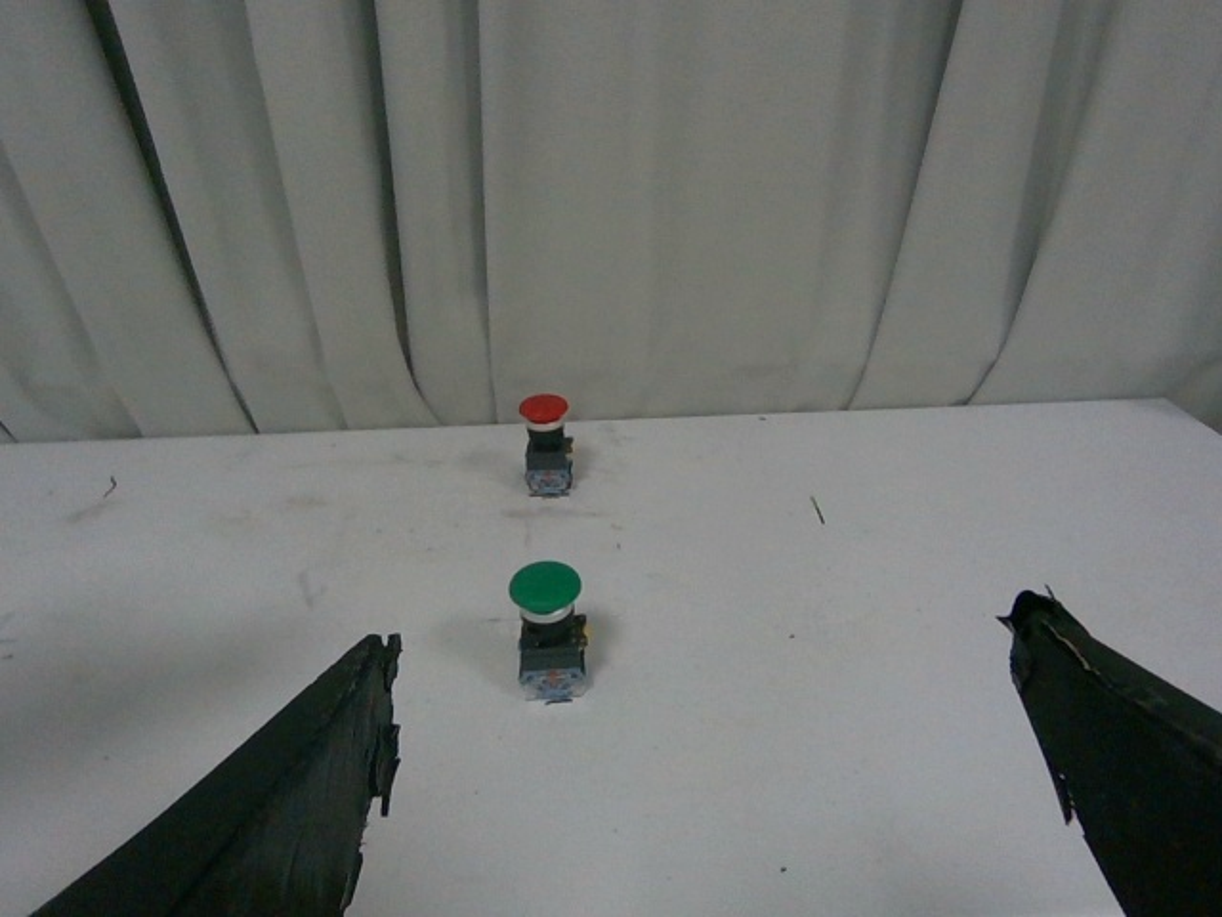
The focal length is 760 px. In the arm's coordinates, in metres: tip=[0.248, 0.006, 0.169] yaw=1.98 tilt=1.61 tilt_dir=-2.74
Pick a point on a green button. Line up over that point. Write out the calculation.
Green button: at (545, 587)
Spot straight below the gripper: below the picture
Offset right in the picture: about -0.048 m
Offset up in the picture: about 0.248 m
Picture right, in the arm's axes = (cos(yaw), sin(yaw)) = (cos(1.98), sin(1.98)) = (-0.398, 0.917)
Picture up, in the arm's axes = (-sin(yaw), cos(yaw)) = (-0.917, -0.398)
Move = offset right * picture right + offset up * picture up = -0.048 * (-0.398, 0.917) + 0.248 * (-0.917, -0.398) = (-0.208, -0.143) m
Goal = tip + move = (0.248, 0.006) + (-0.208, -0.143) = (0.040, -0.137) m
Distance to move = sqrt((-0.208)^2 + (-0.143)^2) = 0.252 m
Lined up before the move (within 0.02 m)? 0.252 >= 0.02, so no
